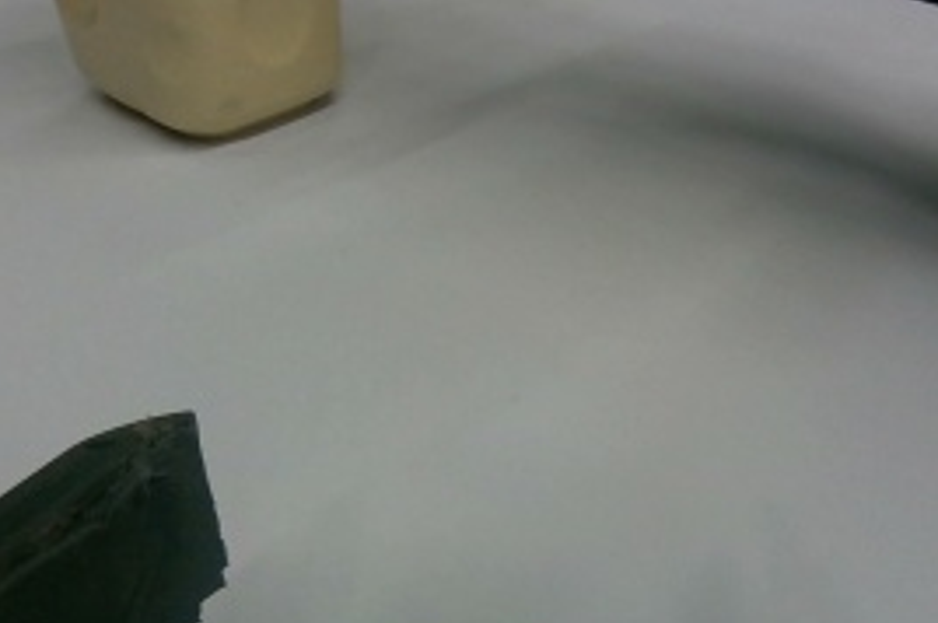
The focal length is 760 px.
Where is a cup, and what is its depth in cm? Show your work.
Pixel: (208, 57)
Edge pixels: (78, 68), (341, 68)
Size in pixels = 341 - 78 = 263 px
True size: about 9.7 cm
Distance from the camera = focal length * true size / size in pixels = 760 * 9.7 / 263 = 28.0 cm
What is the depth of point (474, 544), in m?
0.172
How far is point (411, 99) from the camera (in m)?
0.324
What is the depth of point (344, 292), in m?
0.229
